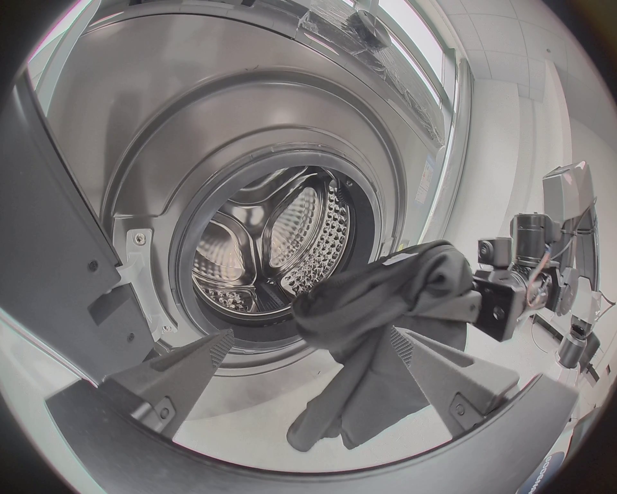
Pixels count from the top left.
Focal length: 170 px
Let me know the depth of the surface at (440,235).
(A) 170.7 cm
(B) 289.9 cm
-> (A) 170.7 cm
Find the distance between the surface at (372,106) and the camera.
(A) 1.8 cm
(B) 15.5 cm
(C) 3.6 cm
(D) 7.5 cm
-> (B) 15.5 cm
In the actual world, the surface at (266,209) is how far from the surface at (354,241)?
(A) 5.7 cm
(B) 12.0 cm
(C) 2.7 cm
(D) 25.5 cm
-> (D) 25.5 cm
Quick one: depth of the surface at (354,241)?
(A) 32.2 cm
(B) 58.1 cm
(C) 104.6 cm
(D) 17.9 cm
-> (A) 32.2 cm
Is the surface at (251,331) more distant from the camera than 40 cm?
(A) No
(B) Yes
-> (A) No
